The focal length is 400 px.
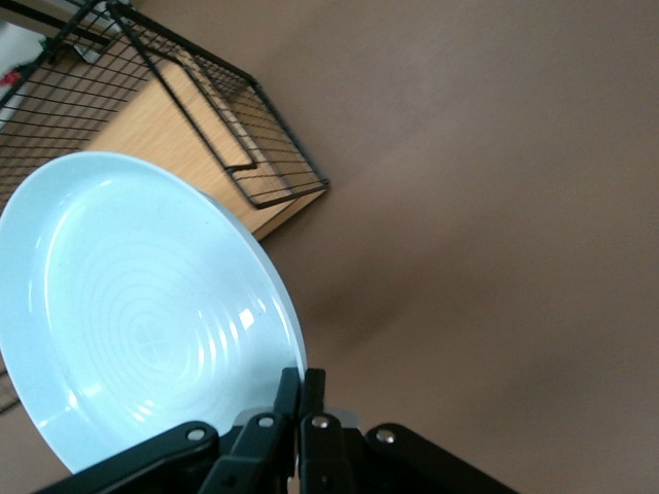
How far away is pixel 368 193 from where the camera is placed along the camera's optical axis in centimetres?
48.3

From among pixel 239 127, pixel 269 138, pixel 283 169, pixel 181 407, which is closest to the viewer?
pixel 181 407

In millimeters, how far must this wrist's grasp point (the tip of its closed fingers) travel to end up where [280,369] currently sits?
15

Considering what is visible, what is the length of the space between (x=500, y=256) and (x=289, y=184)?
27.1 cm

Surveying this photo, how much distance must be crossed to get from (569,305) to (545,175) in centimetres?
15.7

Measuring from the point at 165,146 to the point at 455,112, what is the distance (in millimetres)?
307

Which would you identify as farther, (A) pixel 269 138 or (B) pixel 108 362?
(A) pixel 269 138

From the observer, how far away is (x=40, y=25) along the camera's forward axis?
0.424 metres

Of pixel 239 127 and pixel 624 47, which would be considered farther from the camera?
pixel 624 47

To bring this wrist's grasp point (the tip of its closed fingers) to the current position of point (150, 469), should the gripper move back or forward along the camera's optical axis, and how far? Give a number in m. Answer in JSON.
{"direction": "back", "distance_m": 0.067}

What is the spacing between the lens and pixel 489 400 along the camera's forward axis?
0.512 meters

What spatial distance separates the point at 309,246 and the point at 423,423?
285mm

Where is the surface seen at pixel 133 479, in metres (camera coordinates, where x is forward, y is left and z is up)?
(0.094, 0.047, -0.055)

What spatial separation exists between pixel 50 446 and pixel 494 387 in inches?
18.60

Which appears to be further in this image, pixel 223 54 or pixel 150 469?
pixel 223 54

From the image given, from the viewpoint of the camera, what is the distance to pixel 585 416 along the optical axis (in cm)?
49.3

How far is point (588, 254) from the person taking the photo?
45.2 centimetres

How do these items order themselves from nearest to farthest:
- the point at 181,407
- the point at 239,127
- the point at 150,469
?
the point at 150,469
the point at 181,407
the point at 239,127

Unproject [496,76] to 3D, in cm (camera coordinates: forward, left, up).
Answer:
(42.9, -17.9, 18.7)

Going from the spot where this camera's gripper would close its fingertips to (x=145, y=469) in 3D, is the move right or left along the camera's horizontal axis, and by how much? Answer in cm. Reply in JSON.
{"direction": "left", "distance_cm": 3.5}

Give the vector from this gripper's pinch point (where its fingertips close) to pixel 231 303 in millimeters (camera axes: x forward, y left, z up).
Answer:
(10, 33, 36)

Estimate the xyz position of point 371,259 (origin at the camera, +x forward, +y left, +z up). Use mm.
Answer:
(500, -49, -14)

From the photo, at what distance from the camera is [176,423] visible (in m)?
0.198

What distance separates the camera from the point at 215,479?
8.9 centimetres

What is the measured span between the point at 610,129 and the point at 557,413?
1.132 feet

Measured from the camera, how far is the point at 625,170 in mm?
427

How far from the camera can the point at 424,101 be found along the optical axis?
0.448 meters
